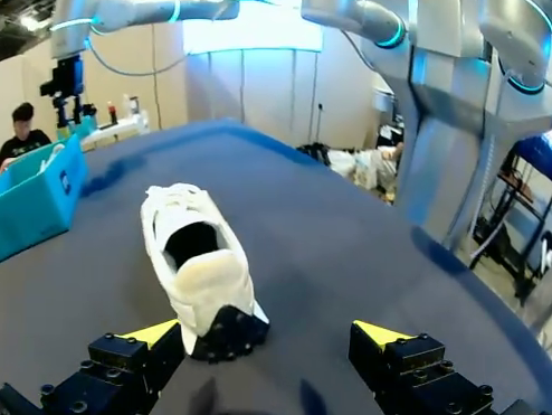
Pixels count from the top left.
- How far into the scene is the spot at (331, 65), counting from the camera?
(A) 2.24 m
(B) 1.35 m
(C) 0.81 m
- (A) 2.24 m
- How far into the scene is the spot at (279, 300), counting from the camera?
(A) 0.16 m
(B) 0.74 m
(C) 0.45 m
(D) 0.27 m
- (D) 0.27 m
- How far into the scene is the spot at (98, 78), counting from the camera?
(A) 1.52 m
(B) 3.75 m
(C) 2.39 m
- (A) 1.52 m
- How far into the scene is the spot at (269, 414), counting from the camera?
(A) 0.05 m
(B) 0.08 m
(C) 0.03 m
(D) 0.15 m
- (D) 0.15 m
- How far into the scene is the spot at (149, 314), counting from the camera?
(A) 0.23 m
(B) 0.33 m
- (A) 0.23 m
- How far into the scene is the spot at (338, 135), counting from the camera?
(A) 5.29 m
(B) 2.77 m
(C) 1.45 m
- (B) 2.77 m
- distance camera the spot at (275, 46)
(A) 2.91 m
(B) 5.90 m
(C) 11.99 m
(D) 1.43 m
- (D) 1.43 m
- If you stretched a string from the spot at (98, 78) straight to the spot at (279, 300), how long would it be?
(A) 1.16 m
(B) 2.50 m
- (B) 2.50 m
